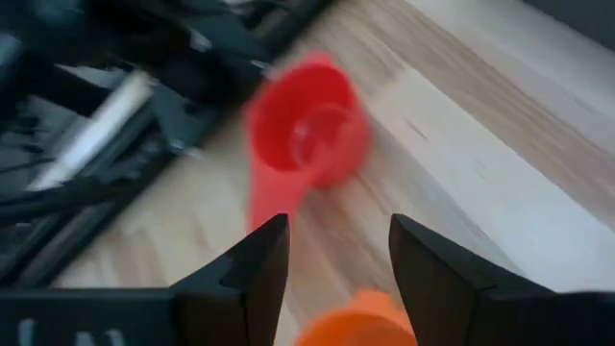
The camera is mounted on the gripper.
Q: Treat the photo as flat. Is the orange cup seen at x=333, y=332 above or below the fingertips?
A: below
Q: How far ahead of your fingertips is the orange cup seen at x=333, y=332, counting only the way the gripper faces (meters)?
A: 0.032
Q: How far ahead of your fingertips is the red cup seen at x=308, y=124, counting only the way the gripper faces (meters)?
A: 0.152
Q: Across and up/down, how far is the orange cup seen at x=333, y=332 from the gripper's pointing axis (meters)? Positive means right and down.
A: (0.003, 0.084)
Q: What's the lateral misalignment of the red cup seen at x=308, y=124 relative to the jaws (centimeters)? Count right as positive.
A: -1.0
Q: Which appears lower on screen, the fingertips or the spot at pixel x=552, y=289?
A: the spot at pixel x=552, y=289
